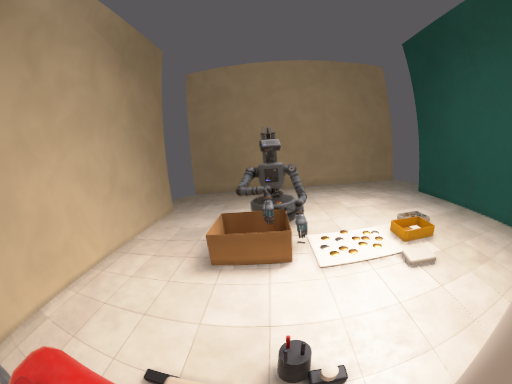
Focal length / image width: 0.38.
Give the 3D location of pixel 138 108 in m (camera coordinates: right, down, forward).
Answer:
(-1.325, -0.942, 1.810)

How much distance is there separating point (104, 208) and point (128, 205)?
0.34 meters

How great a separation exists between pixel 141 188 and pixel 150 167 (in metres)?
0.32

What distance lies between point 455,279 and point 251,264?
1.25 m

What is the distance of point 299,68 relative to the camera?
3076 millimetres

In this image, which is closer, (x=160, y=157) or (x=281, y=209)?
(x=281, y=209)

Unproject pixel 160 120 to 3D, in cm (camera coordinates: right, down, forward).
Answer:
(-128.8, -96.4, 232.3)

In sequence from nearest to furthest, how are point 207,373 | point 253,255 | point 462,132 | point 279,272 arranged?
1. point 207,373
2. point 279,272
3. point 253,255
4. point 462,132

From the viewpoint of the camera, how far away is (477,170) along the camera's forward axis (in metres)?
1.15

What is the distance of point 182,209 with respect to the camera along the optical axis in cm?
266.7

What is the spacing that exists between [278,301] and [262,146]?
1225 mm

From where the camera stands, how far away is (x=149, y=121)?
2.06m

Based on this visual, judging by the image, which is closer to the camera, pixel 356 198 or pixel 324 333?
pixel 324 333

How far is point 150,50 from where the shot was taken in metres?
1.86

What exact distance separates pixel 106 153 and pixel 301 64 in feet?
11.18

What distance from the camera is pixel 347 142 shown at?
3301mm

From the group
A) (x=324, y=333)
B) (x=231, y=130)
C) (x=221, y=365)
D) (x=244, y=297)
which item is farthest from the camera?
(x=231, y=130)

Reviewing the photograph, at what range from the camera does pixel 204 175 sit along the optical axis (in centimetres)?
358.8

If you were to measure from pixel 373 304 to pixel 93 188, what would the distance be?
1980 mm

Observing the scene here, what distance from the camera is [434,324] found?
42.8cm

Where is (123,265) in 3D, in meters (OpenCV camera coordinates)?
(-0.983, 0.545, 1.161)

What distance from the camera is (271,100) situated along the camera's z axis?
324.1 cm

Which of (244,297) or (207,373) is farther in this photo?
(244,297)
